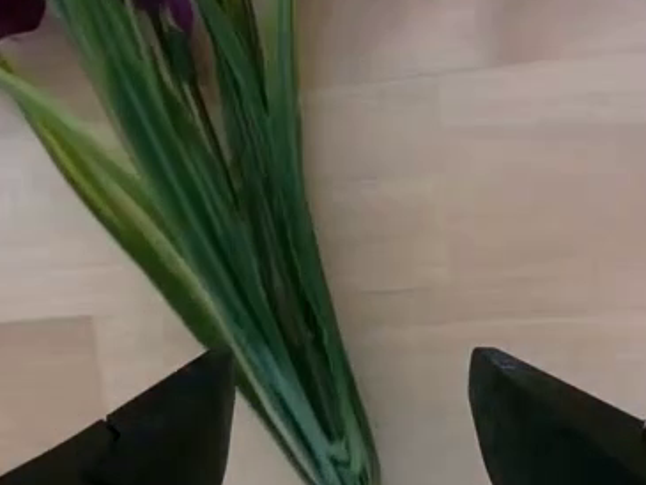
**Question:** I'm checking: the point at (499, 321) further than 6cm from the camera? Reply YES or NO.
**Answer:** YES.

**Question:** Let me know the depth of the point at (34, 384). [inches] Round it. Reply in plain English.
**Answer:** From the viewpoint of this photo, the point at (34, 384) is 5in away.

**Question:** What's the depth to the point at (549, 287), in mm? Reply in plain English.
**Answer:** Along the camera's viewing axis, the point at (549, 287) is 134mm out.

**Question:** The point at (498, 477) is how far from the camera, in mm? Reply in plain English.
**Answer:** The estimated depth of the point at (498, 477) from the camera is 92mm.

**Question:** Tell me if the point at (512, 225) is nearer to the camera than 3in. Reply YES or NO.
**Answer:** NO.

